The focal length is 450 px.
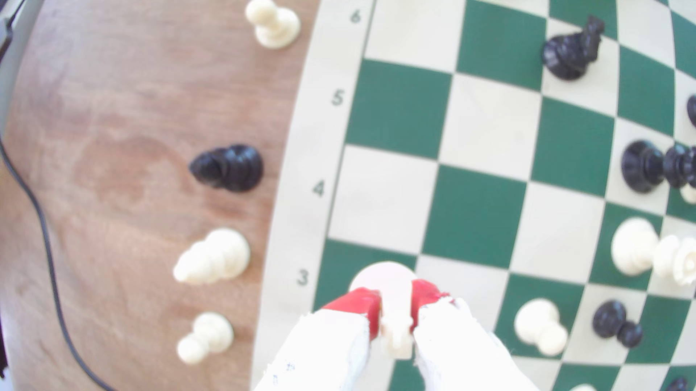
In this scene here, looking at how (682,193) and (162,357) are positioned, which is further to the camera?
(162,357)

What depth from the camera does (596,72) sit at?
0.162 metres

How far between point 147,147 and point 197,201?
0.125 feet

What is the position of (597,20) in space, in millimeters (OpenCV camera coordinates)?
(83, -66, 126)

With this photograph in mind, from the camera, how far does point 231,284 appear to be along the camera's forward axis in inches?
7.21

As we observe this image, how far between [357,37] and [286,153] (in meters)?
0.056

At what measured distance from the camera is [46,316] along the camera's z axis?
0.197 m

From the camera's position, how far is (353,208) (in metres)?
0.175

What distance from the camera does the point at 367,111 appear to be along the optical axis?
17.3 centimetres

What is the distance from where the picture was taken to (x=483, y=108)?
6.63 inches

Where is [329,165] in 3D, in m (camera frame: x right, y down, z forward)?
(-0.014, -0.015, 0.175)

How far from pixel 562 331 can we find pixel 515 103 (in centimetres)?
9.1

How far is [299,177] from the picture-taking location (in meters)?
0.176

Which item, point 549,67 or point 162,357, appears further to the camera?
point 162,357

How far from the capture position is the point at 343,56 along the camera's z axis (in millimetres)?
173

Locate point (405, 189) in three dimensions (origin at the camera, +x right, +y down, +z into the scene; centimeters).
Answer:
(1.6, -0.6, 17.3)

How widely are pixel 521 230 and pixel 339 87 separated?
0.302 feet

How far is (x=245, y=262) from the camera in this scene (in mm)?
178

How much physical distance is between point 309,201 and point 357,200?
19mm

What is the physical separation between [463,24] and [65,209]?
0.219 metres
